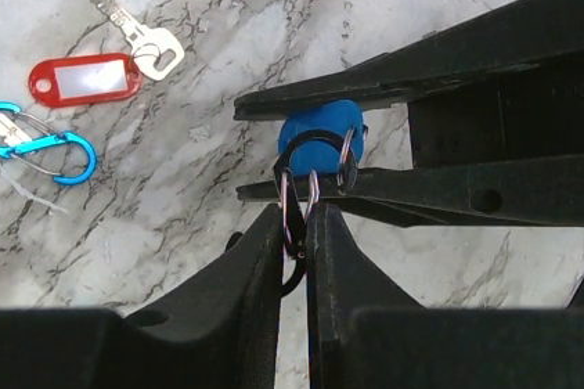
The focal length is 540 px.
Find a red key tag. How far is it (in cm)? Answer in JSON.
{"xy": [80, 79], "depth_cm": 24.7}
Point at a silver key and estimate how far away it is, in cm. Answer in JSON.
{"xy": [151, 43], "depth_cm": 26.6}
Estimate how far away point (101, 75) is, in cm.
25.1
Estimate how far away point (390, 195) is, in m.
0.169
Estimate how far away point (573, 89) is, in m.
0.166
